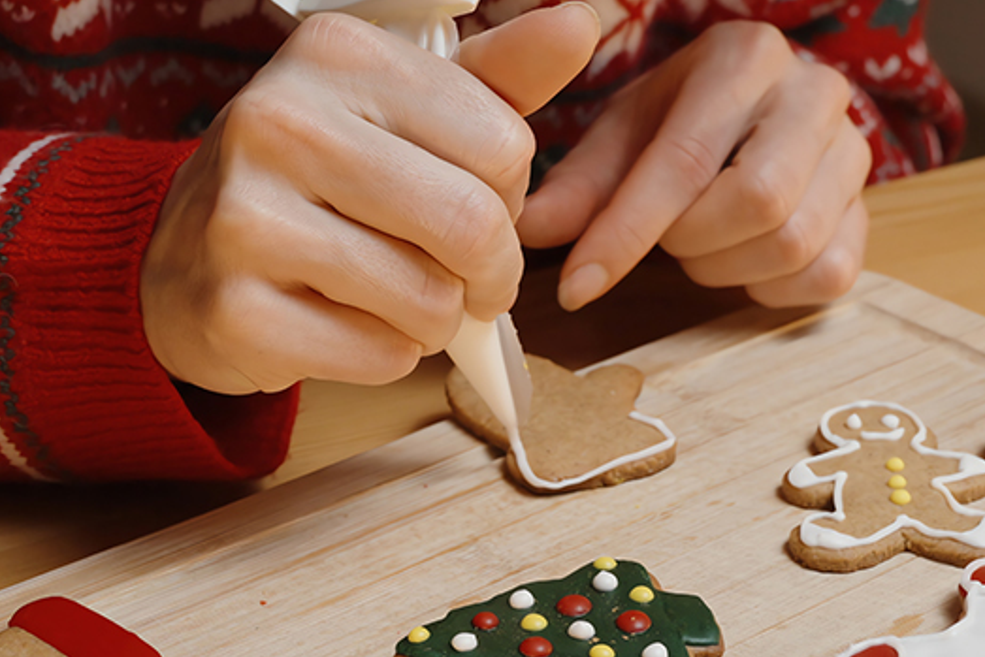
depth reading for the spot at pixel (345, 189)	55.8 centimeters
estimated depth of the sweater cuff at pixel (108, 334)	59.7 centimeters
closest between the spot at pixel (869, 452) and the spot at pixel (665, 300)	the spot at pixel (869, 452)
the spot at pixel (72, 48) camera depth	73.4 centimeters
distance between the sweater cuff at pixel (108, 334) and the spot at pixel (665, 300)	22.9 centimeters
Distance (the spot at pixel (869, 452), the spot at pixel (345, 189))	16.7 centimeters
